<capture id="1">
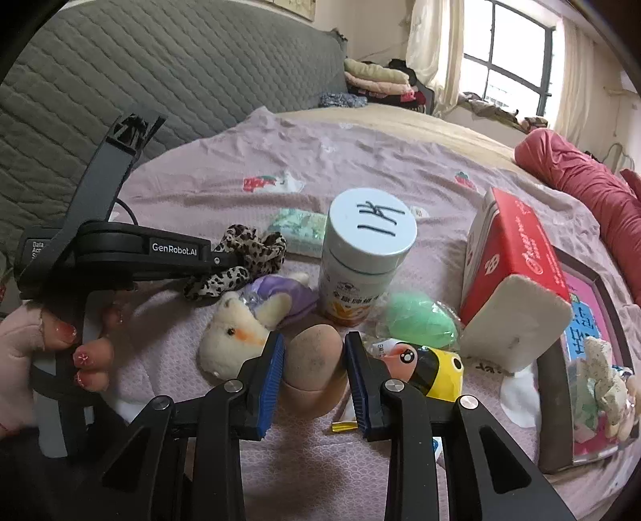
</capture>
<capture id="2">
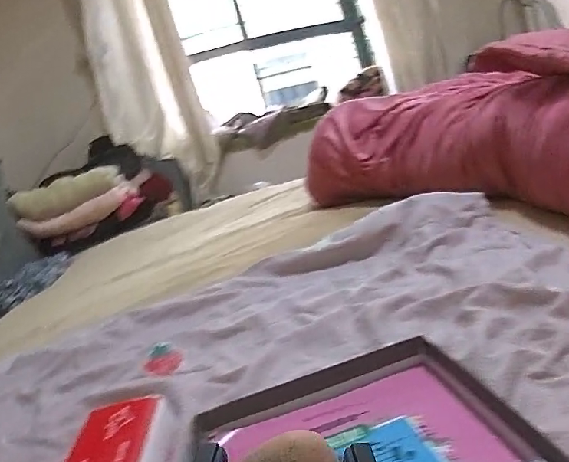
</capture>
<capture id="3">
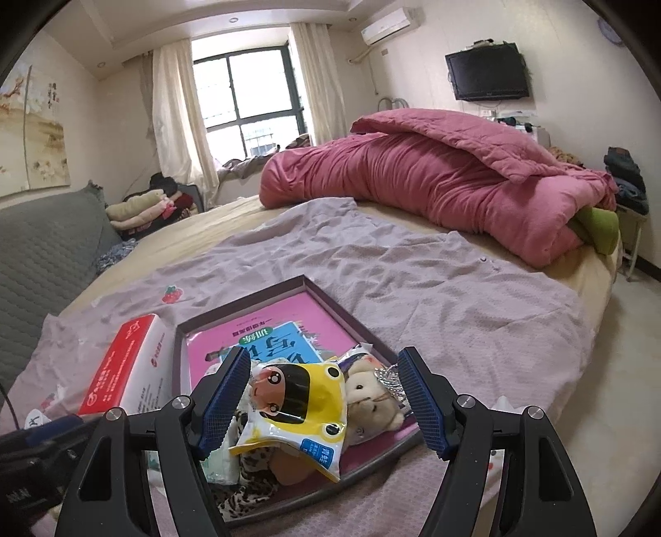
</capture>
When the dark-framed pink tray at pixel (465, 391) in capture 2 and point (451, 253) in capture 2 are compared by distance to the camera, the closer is the dark-framed pink tray at pixel (465, 391) in capture 2.
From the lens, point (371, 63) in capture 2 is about 3.759 metres away.
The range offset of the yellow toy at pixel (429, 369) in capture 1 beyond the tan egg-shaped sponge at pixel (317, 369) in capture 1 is 0.023 metres.
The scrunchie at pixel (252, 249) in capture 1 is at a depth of 0.196 metres.
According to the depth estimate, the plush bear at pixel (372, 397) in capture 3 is 0.160 metres from the camera.
